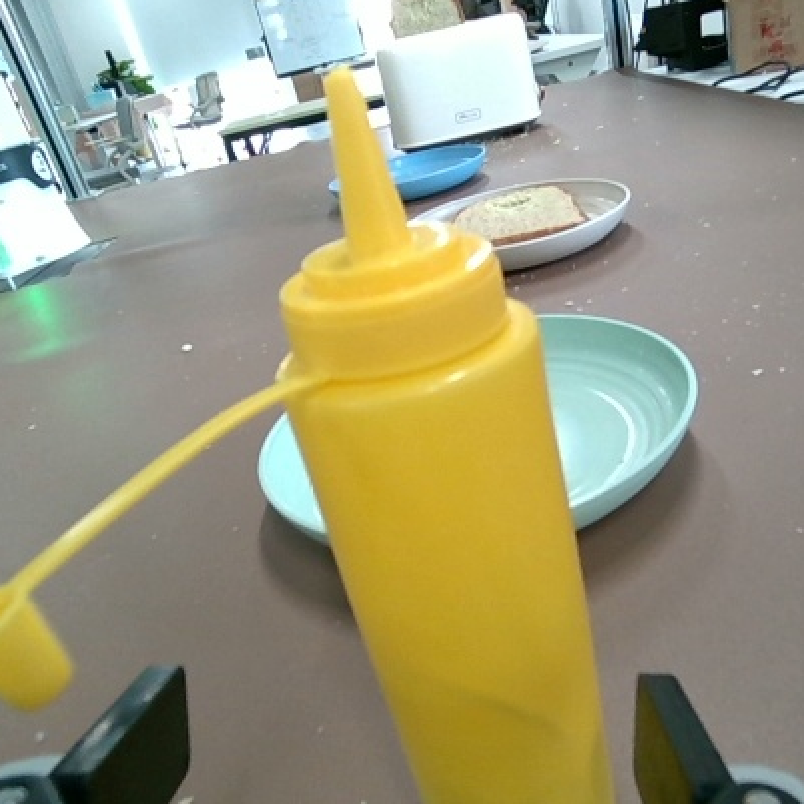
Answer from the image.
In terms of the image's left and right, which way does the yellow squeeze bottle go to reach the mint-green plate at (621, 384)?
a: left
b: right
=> b
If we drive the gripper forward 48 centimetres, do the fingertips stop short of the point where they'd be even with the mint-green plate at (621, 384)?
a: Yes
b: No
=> b
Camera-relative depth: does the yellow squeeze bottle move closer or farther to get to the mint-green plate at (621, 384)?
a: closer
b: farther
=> b
